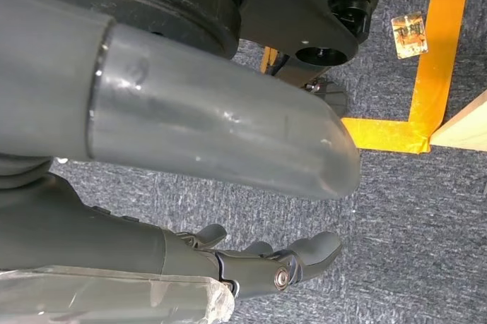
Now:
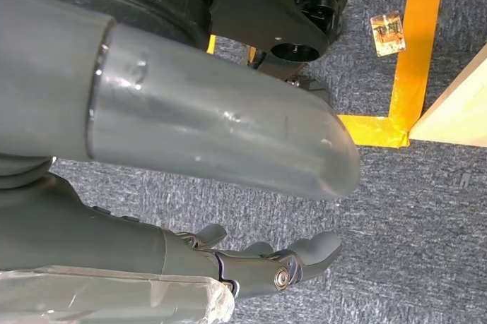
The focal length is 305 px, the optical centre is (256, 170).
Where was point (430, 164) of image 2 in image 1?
[452, 171]
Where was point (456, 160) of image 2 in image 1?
[480, 168]
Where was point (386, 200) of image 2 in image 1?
[405, 207]
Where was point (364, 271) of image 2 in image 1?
[380, 280]
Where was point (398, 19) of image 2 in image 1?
[420, 20]
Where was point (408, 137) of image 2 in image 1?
[429, 142]
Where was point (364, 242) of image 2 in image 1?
[380, 250]
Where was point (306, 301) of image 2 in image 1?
[319, 309]
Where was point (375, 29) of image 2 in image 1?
[396, 30]
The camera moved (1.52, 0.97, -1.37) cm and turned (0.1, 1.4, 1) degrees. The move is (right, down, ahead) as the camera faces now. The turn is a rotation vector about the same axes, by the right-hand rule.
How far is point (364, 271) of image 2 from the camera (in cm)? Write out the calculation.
Same point in image 1: (380, 280)
Lens distortion: small
With the camera's turn undone = (380, 280) rotated by (-0.1, -1.4, -1) degrees = (373, 277)
Parallax in x = 373 - 364 = 9 px, too small to triangulate
Depth ~ 65.9 cm
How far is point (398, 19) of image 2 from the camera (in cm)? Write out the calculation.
Same point in image 1: (420, 20)
Lens distortion: small
With the camera's turn undone = (420, 20) rotated by (-0.1, -1.4, -1) degrees = (408, 20)
Parallax in x = 408 - 398 = 10 px
Pixels from centre = 408 - 256 = 152 px
Depth = (focal length * move right - pixels from centre * move ahead) / parallax = (305 * 1.52 - 152 * (-1.37)) / 10 = (463.6 - (-208.24)) / 10 = 671.84 / 10 = 67.2 cm
